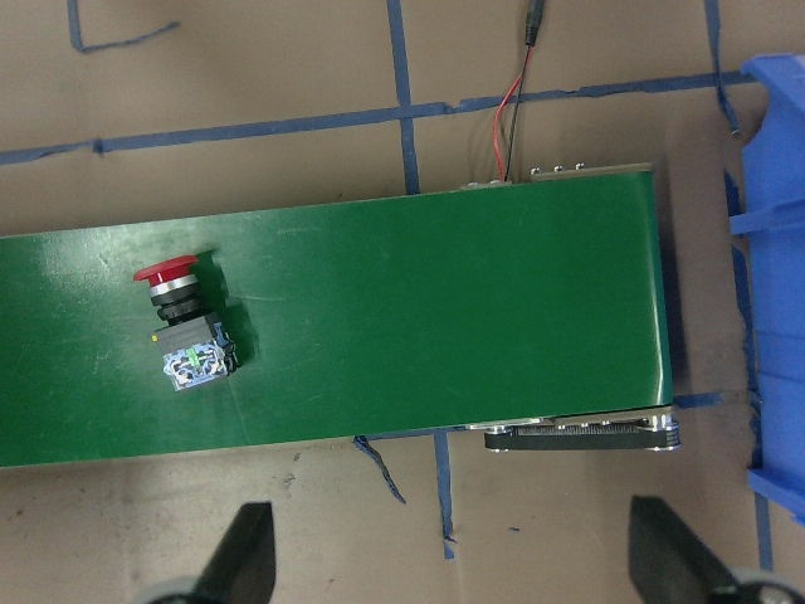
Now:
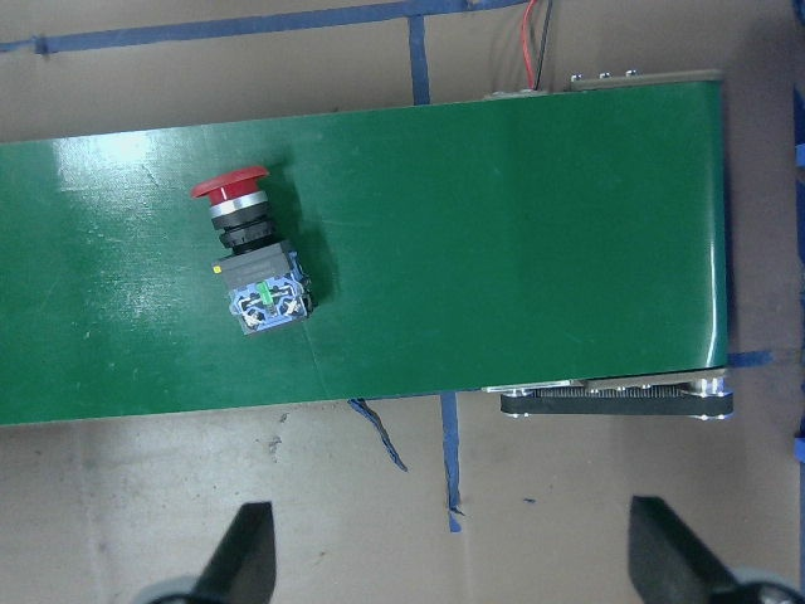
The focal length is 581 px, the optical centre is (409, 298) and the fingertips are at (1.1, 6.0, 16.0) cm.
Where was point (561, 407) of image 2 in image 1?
[537, 443]
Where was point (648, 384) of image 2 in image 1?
[607, 421]
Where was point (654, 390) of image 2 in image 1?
[614, 427]
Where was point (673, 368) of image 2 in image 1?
[624, 406]
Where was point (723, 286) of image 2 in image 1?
[666, 337]
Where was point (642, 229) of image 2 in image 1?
[592, 291]
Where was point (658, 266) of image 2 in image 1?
[608, 321]
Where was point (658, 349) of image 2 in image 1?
[612, 390]
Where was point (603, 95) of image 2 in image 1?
[555, 185]
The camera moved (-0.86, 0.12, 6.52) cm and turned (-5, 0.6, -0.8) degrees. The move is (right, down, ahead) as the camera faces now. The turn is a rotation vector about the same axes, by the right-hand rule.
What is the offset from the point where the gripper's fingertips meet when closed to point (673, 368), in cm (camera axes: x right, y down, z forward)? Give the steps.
Match in image 1: (624, 406)
Lens distortion: small
With the camera's turn undone = (624, 406) rotated by (5, -0.6, 0.8) degrees = (613, 357)
Parallax in x = 613 - 673 = -60 px
Pixels from centre = 613 - 409 = 204 px
Depth = (focal length * move right - pixels from centre * move ahead) / parallax = (581 * (-0.86) - 204 * 6.52) / (-60) = (-499.66 - 1330.08) / (-60) = -1829.74 / (-60) = 30.5 cm
Right of the camera = (x - centre x) * depth / focal length = (673 - 409) * 30.5 / 581 = 13.9 cm
Down from the camera = (y - centre y) * depth / focal length = (368 - 298) * 30.5 / 581 = 3.7 cm
From the fingertips = (right, down, depth) - fingertips = (13.9, 3.7, 30.5) - (1.1, 6.0, 16.0) = (12.8, -2.3, 14.5) cm
Between the fingers? no
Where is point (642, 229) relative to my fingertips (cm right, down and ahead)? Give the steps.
Match in image 1: (592, 291)
Lens distortion: small
With the camera's turn undone = (592, 291) rotated by (5, -0.6, 0.8) degrees = (587, 243)
Parallax in x = 587 - 642 = -55 px
Pixels from centre = 587 - 409 = 178 px
Depth = (focal length * move right - pixels from centre * move ahead) / parallax = (581 * (-0.86) - 178 * 6.52) / (-55) = (-499.66 - 1160.56) / (-55) = -1660.22 / (-55) = 30.2 cm
Right of the camera = (x - centre x) * depth / focal length = (642 - 409) * 30.2 / 581 = 12.1 cm
Down from the camera = (y - centre y) * depth / focal length = (229 - 298) * 30.2 / 581 = -3.6 cm
From the fingertips = (right, down, depth) - fingertips = (12.1, -3.6, 30.2) - (1.1, 6.0, 16.0) = (11.0, -9.6, 14.2) cm
Between the fingers? no
